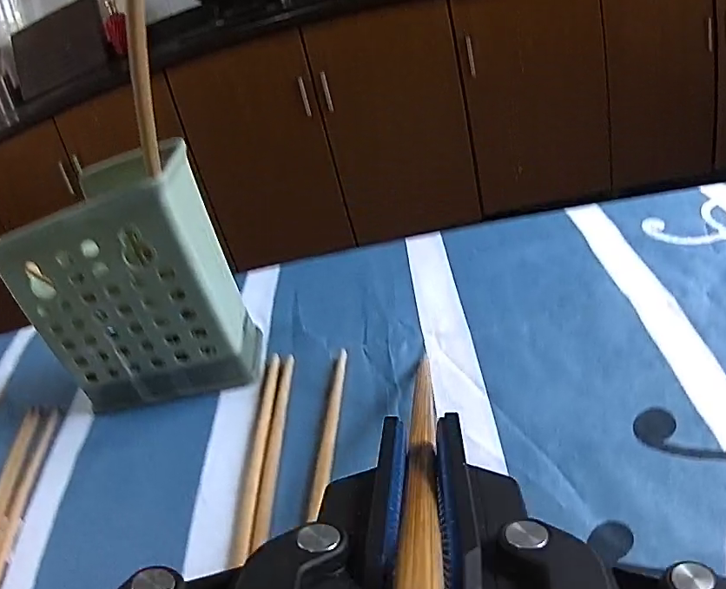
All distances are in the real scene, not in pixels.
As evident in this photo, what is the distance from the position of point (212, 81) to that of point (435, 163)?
2.193 ft

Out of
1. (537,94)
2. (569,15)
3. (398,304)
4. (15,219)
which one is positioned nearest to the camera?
(398,304)

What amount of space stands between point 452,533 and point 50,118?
5.529 feet

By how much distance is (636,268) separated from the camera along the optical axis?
13.33 inches

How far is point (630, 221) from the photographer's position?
387 millimetres

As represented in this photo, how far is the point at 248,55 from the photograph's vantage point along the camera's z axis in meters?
1.297

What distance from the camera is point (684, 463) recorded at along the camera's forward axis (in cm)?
21.1

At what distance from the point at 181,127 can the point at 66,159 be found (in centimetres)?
40.3

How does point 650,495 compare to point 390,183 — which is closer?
point 650,495

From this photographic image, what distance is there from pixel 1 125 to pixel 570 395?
1935 mm

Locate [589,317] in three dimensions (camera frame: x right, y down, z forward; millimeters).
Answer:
(140, 15, 313)

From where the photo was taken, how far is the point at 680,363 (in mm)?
261

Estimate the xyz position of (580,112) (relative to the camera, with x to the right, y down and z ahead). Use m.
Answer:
(0.616, -0.531, 1.393)

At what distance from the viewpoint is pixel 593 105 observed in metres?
1.379

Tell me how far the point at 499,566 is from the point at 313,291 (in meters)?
0.338

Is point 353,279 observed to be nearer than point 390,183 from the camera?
Yes

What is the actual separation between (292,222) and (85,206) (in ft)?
4.404

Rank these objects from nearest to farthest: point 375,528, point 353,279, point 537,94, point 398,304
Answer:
1. point 375,528
2. point 398,304
3. point 353,279
4. point 537,94

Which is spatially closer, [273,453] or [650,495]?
[650,495]

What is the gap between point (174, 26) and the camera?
1720 millimetres

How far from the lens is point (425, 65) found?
132.8cm

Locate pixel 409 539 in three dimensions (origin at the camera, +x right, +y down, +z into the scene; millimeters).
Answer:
(7, 42, 85)

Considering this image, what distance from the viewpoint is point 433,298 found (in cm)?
36.4
